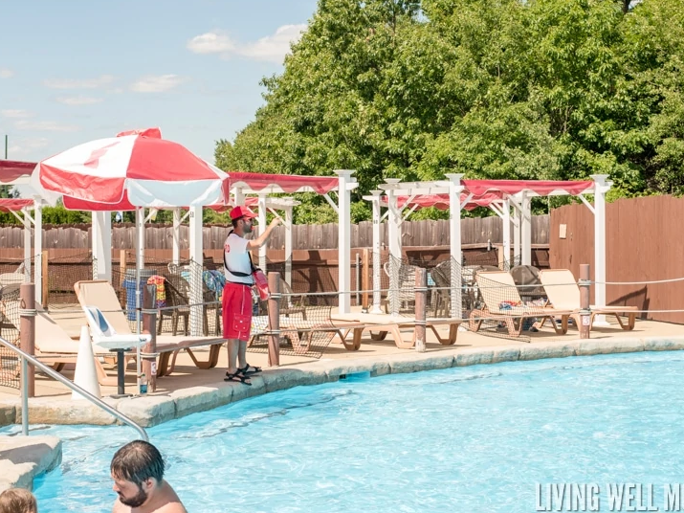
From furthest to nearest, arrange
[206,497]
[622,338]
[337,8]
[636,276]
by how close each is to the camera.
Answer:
[337,8]
[636,276]
[622,338]
[206,497]

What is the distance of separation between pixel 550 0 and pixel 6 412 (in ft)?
71.6

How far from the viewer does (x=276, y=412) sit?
9.75 meters

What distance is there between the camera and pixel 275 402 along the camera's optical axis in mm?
10127

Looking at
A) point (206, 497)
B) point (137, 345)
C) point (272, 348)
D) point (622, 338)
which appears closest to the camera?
point (206, 497)

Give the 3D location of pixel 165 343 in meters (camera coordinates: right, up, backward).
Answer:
(-1.81, -0.88, -9.87)

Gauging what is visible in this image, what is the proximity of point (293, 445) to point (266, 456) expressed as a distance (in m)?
0.43

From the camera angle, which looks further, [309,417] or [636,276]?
[636,276]

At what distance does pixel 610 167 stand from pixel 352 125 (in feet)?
27.4

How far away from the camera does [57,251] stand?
89.3 ft

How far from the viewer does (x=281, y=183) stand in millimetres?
15198

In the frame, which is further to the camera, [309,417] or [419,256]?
[419,256]

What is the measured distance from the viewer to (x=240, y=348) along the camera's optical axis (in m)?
9.99

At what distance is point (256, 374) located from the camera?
10.3 m

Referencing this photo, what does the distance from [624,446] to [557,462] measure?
0.95m

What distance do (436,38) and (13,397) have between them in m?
21.8

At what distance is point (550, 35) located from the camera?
1009 inches

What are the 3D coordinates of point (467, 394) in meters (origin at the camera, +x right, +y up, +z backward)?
(1.42, -1.57, -11.05)

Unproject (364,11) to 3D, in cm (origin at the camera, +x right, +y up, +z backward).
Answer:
(75, 836, -3306)

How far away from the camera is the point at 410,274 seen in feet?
56.9

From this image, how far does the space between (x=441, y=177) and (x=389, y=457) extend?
19.1m

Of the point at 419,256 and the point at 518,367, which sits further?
the point at 419,256

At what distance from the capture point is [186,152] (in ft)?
33.0
